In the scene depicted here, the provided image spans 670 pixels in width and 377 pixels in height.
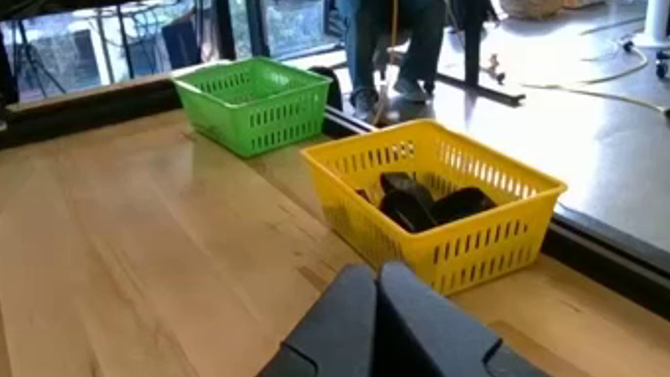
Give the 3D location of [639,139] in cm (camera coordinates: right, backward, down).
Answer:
(126.1, -268.2, -20.4)

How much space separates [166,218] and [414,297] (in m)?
0.441

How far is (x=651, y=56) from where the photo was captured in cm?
369.2

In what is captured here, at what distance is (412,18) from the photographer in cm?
306.2

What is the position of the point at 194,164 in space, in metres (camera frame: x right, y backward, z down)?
(-0.134, -0.605, -0.022)

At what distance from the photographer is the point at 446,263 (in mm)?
366

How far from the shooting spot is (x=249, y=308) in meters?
0.391

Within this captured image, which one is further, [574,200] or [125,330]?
[574,200]

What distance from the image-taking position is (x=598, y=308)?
1.203 feet

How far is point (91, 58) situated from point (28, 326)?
329.3 cm

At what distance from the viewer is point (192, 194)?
54.5 centimetres

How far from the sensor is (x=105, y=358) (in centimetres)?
35.6

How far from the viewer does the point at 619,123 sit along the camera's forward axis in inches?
112.59

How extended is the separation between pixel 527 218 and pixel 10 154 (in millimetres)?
540

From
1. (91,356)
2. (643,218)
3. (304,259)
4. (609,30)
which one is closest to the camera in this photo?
(91,356)

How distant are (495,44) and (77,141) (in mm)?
3841

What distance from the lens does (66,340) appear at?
14.63 inches

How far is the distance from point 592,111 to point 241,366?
2.984 meters

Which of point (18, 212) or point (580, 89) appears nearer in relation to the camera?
point (18, 212)

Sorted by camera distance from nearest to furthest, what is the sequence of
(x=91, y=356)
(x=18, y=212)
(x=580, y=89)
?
(x=91, y=356)
(x=18, y=212)
(x=580, y=89)

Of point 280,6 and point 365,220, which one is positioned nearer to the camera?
point 365,220

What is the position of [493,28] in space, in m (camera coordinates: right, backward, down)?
(1.114, -4.531, -1.125)

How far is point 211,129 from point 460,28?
118.63 inches
